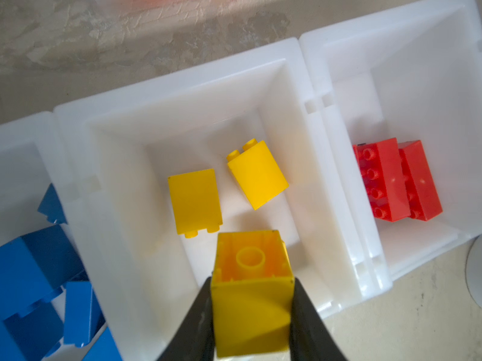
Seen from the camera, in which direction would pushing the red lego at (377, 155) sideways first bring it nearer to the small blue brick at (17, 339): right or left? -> left
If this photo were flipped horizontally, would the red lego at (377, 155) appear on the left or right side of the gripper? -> left
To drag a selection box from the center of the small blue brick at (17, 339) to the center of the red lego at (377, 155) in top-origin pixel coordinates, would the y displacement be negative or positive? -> negative
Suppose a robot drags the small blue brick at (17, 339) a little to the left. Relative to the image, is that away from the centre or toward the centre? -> away from the centre
